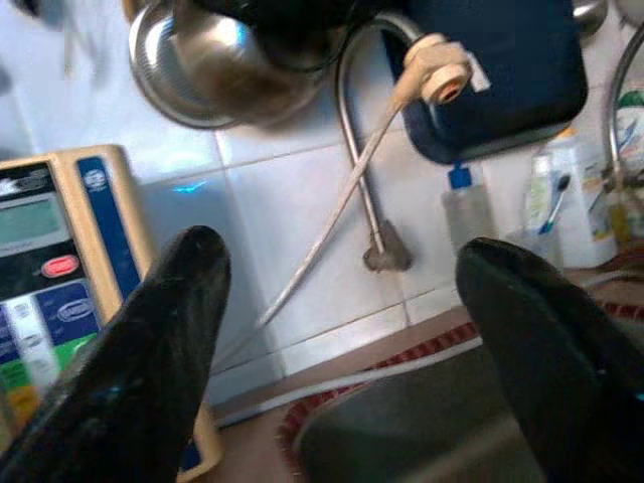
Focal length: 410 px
### Give me the depth of the point at (367, 315). Give it in cm.
around 54.9cm

### how much farther is the point at (574, 196) compared to the point at (227, 408)
Give it in cm.
around 13.2cm

### Can you tell me which is farther away, the point at (217, 71) or the point at (224, 179)?
the point at (224, 179)

### Could you figure out which of the point at (226, 21) and the point at (508, 265) is farther away?
the point at (226, 21)

### Taking depth into account, what's the distance between the point at (227, 408) and the point at (508, 265)? Give it in cm.
around 44.6cm

